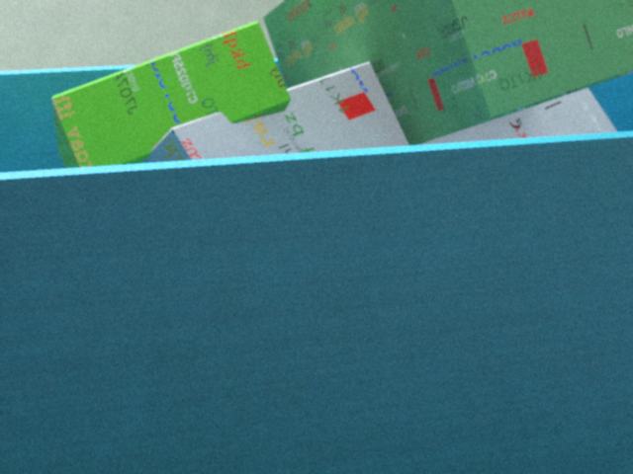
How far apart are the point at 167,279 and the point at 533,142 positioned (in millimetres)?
107

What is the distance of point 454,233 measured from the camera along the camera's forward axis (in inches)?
16.24

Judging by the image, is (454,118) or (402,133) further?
(402,133)

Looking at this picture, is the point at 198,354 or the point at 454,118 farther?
the point at 454,118

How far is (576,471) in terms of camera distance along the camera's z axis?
43.9 cm

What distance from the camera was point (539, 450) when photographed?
43.4 centimetres

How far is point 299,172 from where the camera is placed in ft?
1.299

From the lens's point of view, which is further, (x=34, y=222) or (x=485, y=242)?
(x=485, y=242)

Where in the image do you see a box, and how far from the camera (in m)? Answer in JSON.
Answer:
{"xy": [168, 98], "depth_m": 0.484}

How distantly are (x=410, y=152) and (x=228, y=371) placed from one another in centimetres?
7.6

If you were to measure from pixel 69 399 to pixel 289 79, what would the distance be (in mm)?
269

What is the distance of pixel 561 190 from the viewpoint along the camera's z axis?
0.420m

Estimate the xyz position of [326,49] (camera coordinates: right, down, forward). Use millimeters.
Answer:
(4, -71, 576)

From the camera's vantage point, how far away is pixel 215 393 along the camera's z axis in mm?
401

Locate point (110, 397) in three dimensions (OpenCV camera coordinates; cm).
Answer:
(-5.3, 4.2, 39.3)

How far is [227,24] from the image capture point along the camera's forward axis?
384.6 centimetres

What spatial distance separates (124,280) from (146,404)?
34 millimetres

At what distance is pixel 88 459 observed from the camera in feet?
1.294
